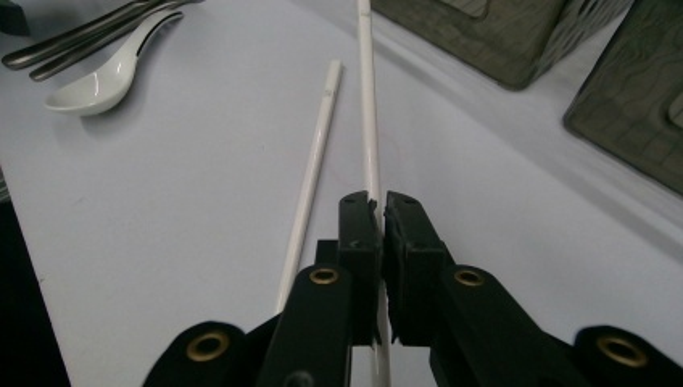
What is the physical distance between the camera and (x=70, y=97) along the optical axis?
0.223 m

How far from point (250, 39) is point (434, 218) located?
194mm

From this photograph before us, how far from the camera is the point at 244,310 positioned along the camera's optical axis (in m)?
0.158

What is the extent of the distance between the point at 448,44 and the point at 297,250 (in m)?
0.164

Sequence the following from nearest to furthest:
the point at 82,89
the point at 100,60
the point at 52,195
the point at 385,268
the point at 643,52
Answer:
the point at 385,268 → the point at 643,52 → the point at 52,195 → the point at 82,89 → the point at 100,60

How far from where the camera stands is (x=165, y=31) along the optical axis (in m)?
0.280

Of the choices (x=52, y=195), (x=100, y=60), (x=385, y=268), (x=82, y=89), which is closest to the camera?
(x=385, y=268)

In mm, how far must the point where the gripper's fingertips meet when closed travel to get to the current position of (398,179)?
78

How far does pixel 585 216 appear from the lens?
166 millimetres

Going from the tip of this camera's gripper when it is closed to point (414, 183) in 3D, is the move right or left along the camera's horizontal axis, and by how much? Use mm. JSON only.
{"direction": "right", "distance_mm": 30}

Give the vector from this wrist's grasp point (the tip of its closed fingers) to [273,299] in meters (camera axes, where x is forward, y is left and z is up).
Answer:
(0.047, 0.040, -0.041)

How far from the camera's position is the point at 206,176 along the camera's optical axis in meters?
0.199

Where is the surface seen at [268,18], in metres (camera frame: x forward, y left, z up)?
(0.276, 0.058, 0.138)

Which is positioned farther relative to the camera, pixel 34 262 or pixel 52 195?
pixel 52 195

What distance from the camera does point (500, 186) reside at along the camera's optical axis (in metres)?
0.178

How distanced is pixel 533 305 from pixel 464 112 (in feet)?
0.369

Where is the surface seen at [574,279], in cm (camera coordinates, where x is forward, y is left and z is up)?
(15.1, -10.2, -3.8)

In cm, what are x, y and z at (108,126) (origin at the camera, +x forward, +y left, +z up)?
(22.9, 15.3, 4.4)

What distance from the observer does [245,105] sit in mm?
226

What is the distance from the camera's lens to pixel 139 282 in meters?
0.169

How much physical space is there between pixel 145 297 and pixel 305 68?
0.168 m

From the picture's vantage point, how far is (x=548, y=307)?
0.481 ft

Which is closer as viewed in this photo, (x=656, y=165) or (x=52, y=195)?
(x=656, y=165)

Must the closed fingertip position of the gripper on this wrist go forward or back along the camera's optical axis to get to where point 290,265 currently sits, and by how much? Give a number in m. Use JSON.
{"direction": "forward", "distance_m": 0.054}

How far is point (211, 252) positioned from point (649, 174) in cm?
21.9

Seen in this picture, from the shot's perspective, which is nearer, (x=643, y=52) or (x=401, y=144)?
(x=643, y=52)

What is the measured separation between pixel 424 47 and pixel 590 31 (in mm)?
102
